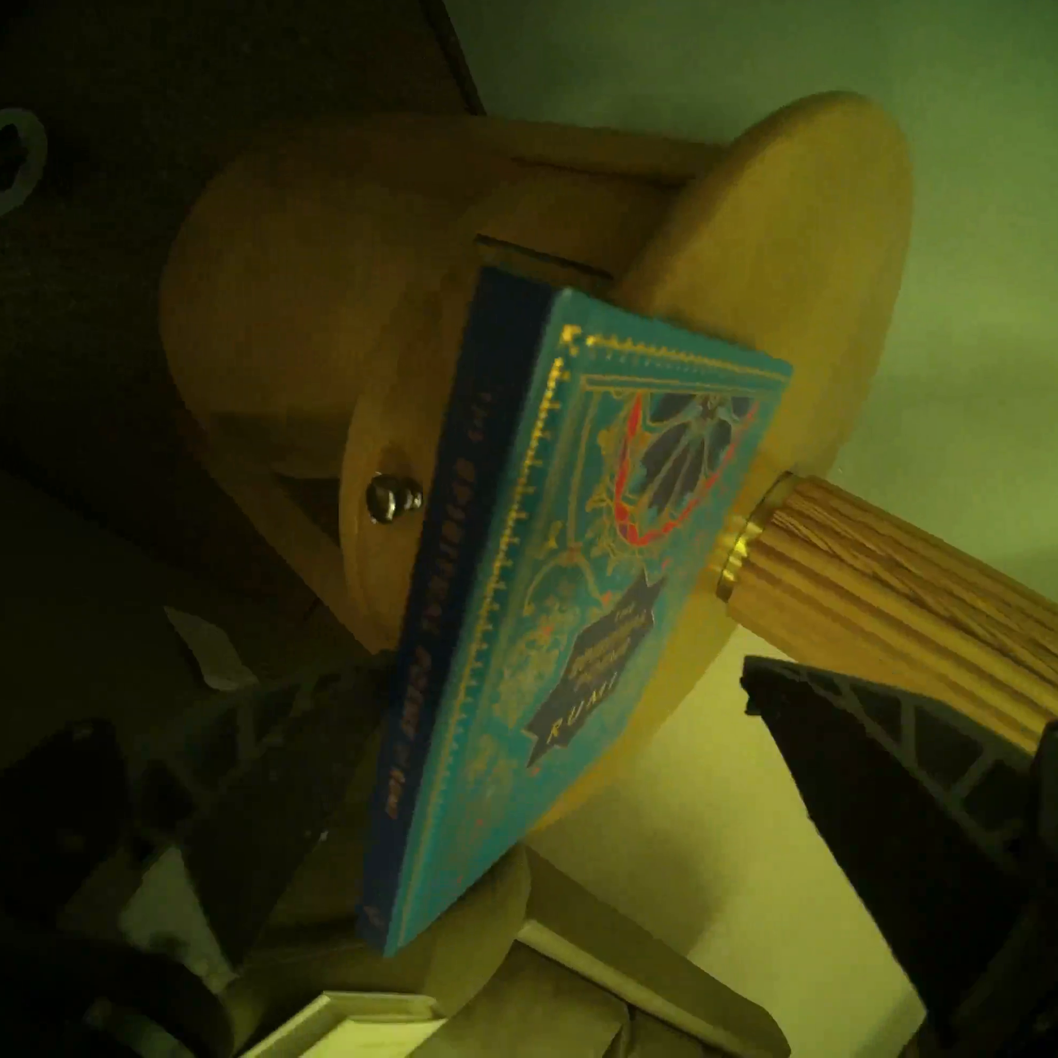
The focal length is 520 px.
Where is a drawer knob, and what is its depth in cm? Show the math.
Location: (386, 498)
Edge pixels: (367, 506), (419, 483)
Span in pixels = √((419 - 367)² + (506 - 483)²) = 57 px
True span ≈ 2.1 cm
Distance = focal length · true span / span in pixels = 520 · 2.1 / 57 = 19.2 cm
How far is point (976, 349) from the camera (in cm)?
49.0
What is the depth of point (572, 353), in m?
0.09
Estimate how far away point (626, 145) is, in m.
0.20
